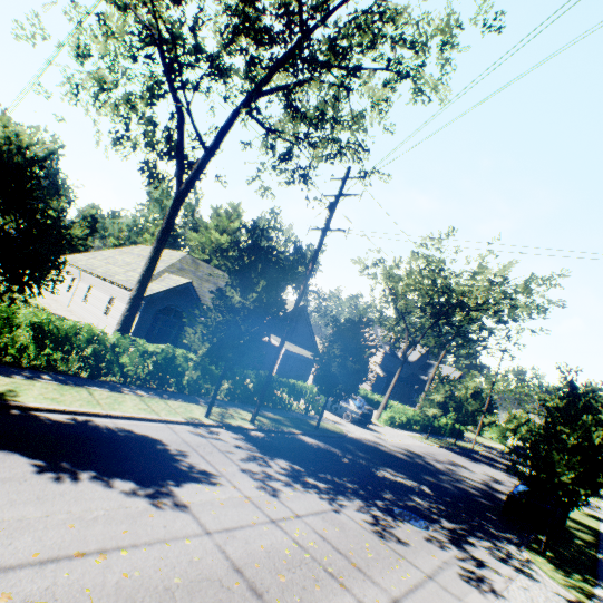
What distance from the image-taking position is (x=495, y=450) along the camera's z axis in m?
47.5

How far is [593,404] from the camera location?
1202 centimetres

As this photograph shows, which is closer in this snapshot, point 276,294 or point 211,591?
point 211,591

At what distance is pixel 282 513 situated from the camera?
8.20 meters

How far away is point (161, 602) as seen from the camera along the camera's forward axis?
14.9ft

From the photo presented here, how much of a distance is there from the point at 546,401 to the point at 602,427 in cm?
216

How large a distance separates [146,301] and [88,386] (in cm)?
1164

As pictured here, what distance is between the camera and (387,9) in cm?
1520

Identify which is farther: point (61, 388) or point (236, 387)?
point (236, 387)

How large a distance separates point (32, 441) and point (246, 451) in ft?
19.6

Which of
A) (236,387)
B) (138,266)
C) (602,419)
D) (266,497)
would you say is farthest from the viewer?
(138,266)

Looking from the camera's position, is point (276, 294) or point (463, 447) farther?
point (463, 447)

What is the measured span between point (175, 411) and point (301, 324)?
907 inches

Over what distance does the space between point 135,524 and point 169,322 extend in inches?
780

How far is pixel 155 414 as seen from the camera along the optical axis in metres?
11.5

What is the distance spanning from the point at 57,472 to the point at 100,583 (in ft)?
9.55

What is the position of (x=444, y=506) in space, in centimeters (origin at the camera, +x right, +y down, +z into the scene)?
(557, 803, 1356)

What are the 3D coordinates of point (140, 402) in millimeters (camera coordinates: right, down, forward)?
(-5494, 3505, 12074)

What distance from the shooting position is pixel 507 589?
8567mm

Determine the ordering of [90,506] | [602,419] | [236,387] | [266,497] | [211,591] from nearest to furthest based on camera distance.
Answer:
1. [211,591]
2. [90,506]
3. [266,497]
4. [602,419]
5. [236,387]

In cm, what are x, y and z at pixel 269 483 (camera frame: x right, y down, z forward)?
(-89, 505, 965)

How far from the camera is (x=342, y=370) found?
17.6 meters

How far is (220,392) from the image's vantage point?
1700cm
